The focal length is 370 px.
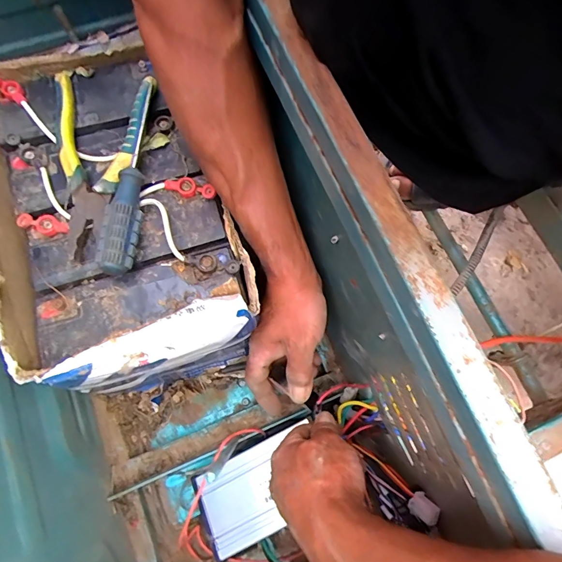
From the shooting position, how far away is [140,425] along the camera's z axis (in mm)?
447

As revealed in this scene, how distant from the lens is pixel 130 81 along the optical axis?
382mm

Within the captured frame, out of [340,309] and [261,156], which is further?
[340,309]

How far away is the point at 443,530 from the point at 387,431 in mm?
91

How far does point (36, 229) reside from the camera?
0.339 meters

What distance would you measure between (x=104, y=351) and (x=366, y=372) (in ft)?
0.794

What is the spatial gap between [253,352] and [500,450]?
8.67 inches

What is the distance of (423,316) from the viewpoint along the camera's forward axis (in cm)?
18.1

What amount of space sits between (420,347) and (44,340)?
29.3 cm

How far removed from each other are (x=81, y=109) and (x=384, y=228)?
33.9cm

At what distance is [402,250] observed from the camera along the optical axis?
189mm

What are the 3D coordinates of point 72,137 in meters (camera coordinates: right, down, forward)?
(-0.196, -0.135, 0.350)

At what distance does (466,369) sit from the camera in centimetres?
17.4

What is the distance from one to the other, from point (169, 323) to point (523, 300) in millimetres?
805

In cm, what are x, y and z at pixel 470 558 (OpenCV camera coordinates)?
(8.0, 11.7, 15.8)

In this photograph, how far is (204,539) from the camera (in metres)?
0.420

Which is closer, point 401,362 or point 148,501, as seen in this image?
point 401,362

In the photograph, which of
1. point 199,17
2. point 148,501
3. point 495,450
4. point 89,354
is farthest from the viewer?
point 148,501

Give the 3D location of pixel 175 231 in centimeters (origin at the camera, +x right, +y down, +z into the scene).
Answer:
(-9.5, -4.4, 33.7)

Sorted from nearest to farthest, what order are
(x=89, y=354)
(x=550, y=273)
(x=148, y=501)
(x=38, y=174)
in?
(x=89, y=354)
(x=38, y=174)
(x=148, y=501)
(x=550, y=273)

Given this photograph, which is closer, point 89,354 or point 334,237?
point 89,354

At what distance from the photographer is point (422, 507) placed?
12.55 inches

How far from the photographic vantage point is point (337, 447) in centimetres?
29.0
